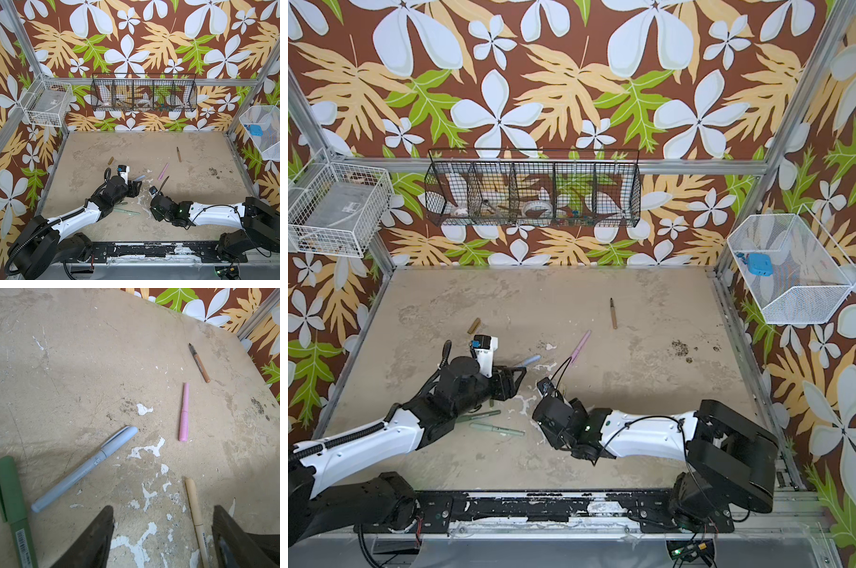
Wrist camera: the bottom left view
- Along the gripper's pointing direction, would the dark green pen @ (x=13, y=506) lie beyond a 0.02 m advance? Write 1 for yes and 0 for no.
- 1
- Is the light blue pen @ (x=86, y=468) on the gripper's right or left side?
- Confirmed: left.
- how far ahead along the gripper direction is the light blue pen @ (x=86, y=468)
A rough figure will do.
- 0.08 m forward.
- Align with the dark green pen @ (x=13, y=506): left or right?
- Left, no doubt.
